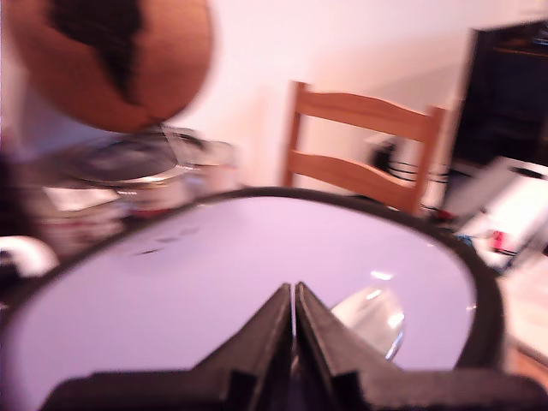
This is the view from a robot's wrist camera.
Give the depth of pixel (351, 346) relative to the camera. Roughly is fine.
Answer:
9cm
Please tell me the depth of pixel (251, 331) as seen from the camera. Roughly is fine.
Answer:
10cm
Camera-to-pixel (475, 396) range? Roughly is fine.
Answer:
5cm
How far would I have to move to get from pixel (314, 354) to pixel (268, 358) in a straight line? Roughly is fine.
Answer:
1cm
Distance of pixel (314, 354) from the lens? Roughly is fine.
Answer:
9cm
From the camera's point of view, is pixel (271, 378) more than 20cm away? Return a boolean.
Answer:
false
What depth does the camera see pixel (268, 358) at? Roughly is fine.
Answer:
8cm
